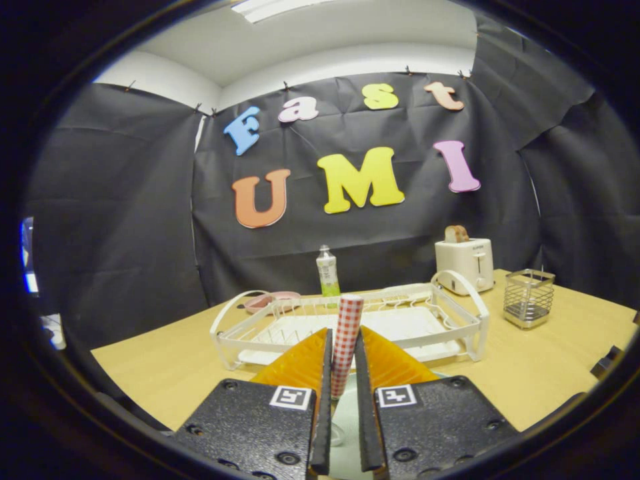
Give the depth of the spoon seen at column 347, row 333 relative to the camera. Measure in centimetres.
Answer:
11.5 centimetres
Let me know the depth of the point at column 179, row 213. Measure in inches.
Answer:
35.7 inches
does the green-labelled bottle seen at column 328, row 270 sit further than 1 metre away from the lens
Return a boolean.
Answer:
False
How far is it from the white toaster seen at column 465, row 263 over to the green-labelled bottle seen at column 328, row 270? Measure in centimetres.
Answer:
38.4 centimetres
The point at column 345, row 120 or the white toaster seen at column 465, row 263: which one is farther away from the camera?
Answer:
The point at column 345, row 120
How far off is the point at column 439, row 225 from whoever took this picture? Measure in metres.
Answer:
0.766 metres
